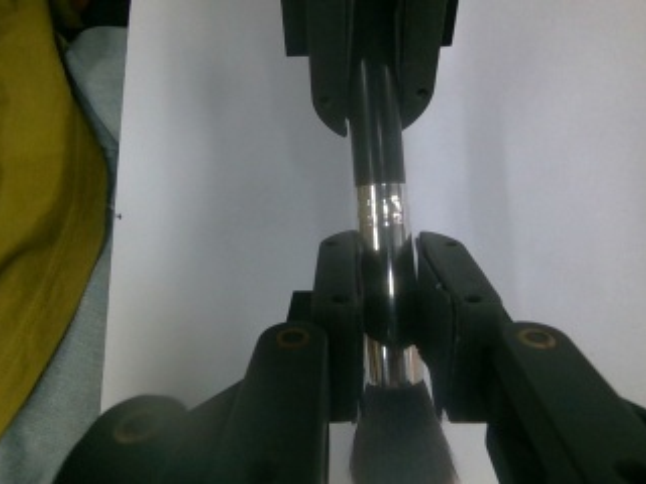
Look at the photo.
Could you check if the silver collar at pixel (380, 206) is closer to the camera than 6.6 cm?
No
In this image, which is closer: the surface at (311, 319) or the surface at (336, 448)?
The surface at (311, 319), by the look of it.
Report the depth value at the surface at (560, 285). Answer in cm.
I'd say 15.2 cm.
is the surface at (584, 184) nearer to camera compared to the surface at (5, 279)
Yes
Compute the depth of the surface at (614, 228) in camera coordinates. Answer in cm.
15.1 cm from the camera.
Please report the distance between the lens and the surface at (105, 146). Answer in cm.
Estimated at 26.5 cm.
